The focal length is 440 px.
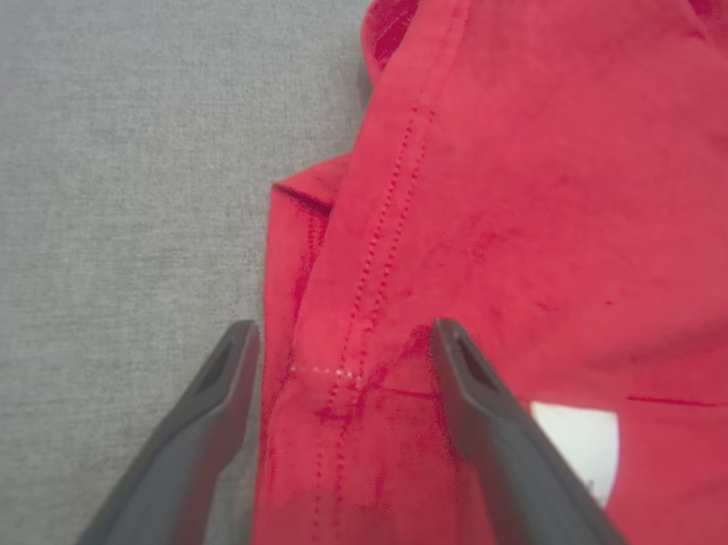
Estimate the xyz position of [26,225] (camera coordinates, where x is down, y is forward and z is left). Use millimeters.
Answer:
(-13, 115, 91)

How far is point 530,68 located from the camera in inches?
5.25

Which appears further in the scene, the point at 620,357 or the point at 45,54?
the point at 45,54

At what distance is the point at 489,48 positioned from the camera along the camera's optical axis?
5.20 inches

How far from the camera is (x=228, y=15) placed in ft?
0.589

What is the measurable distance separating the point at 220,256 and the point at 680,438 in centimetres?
13.1

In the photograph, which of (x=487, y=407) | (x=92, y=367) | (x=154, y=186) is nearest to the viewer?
(x=487, y=407)

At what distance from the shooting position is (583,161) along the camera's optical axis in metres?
0.132

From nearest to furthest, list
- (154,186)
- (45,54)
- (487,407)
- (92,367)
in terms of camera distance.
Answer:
(487,407)
(92,367)
(154,186)
(45,54)

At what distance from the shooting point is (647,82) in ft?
0.468

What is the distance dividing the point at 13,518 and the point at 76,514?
12 mm

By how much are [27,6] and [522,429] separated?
8.79 inches

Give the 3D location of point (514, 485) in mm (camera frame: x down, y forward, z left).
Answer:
(33, 65, -23)

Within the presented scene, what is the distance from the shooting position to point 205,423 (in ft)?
0.244

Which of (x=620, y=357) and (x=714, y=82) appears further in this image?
(x=714, y=82)

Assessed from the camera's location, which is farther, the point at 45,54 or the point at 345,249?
the point at 45,54

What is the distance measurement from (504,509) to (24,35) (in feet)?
0.692

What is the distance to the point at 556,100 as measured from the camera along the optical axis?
13.4cm

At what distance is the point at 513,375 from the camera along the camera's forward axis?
0.349 ft

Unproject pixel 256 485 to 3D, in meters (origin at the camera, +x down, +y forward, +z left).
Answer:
(0.047, 0.092, 0.023)

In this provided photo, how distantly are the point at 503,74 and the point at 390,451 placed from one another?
0.110 m

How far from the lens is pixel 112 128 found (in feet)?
0.449

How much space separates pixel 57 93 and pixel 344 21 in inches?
4.48
